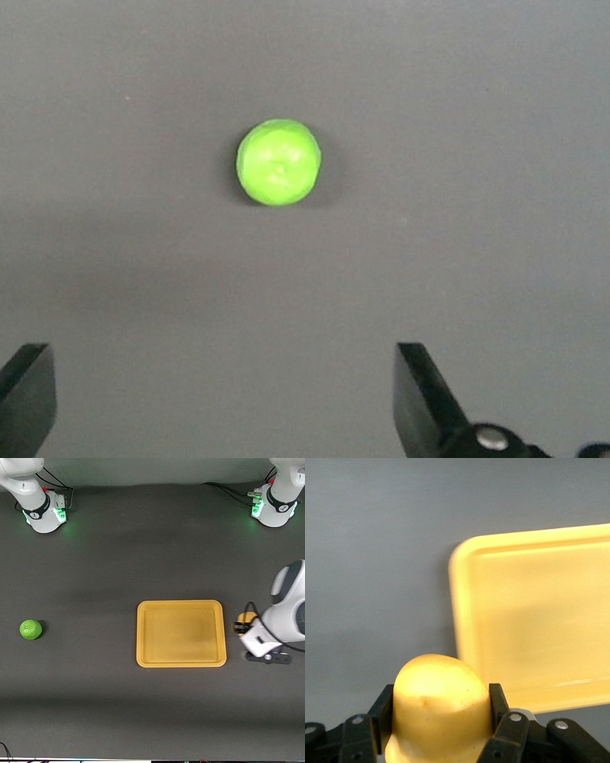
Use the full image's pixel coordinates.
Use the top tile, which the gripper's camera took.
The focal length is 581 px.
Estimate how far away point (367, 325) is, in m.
0.58
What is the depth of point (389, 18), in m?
0.53
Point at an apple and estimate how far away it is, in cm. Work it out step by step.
Location: (278, 164)
Edge pixels: (278, 119), (278, 206)
Size in pixels = 206 - 119 = 87 px
Actual size ~ 7.5 cm
Distance = focal length * actual size / size in pixels = 581 * 7.5 / 87 = 50.1 cm
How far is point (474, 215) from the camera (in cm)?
56.4
